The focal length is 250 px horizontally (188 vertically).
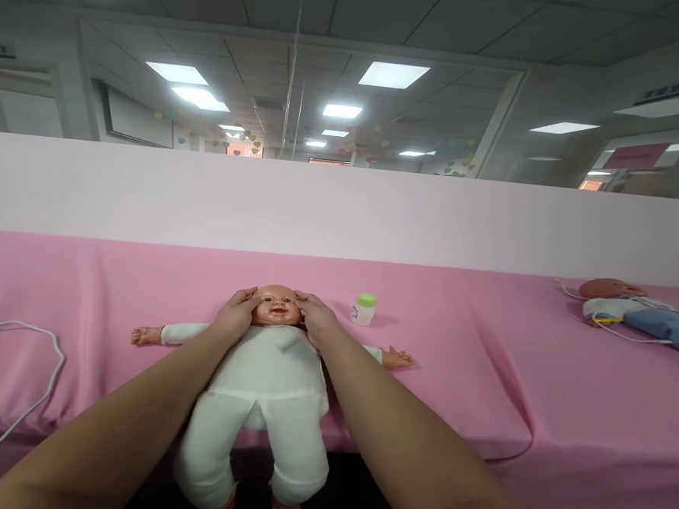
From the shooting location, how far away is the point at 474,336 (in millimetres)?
655

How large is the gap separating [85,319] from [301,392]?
0.477 m

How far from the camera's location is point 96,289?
50.8 cm

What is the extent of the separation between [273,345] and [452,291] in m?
0.712

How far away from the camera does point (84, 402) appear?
281 millimetres

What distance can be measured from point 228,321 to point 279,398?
155 mm

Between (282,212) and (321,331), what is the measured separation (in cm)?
95.0

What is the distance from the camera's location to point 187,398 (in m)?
0.281

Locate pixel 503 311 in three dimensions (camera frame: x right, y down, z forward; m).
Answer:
(0.464, 0.217, 0.853)

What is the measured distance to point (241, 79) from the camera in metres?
2.368

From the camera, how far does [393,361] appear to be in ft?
1.558

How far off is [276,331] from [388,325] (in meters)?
0.296

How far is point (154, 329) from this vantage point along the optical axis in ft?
1.327

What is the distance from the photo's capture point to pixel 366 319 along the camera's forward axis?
1.955 feet

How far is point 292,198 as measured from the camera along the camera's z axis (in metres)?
1.202

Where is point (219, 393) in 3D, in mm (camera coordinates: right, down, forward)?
(-154, 236, 299)

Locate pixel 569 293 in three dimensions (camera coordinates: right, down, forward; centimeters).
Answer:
(87.7, 20.0, 119.7)
